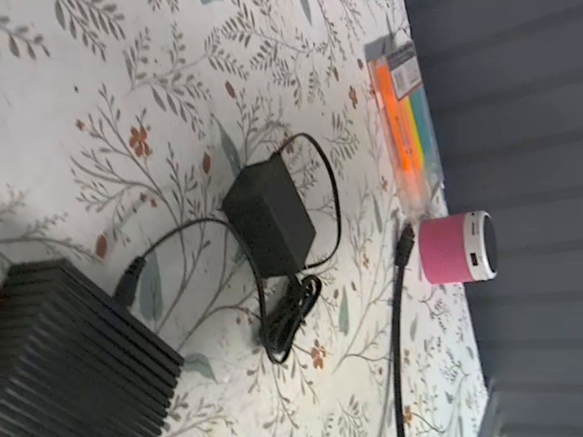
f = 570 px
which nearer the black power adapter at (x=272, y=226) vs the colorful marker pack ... the black power adapter
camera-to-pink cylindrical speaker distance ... 528 mm
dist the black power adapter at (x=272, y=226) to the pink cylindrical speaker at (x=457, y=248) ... 312 mm
